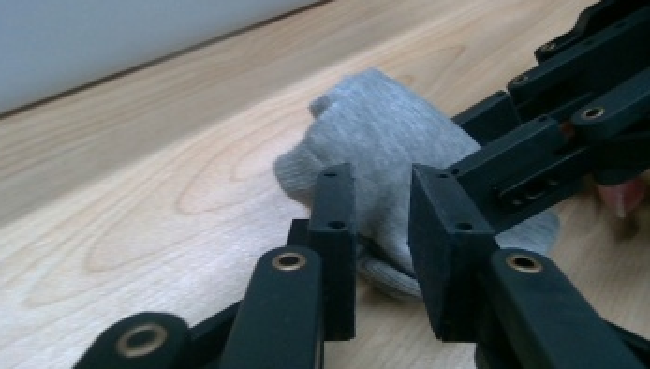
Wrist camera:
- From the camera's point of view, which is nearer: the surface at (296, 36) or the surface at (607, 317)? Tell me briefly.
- The surface at (607, 317).
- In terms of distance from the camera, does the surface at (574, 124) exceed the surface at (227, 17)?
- no
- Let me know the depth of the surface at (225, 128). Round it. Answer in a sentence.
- It's roughly 6 inches from the lens.
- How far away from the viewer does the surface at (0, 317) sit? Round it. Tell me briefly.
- Close to 4 inches.
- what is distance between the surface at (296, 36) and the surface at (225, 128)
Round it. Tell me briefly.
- 3 inches or so.
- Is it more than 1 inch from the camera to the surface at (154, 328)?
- yes
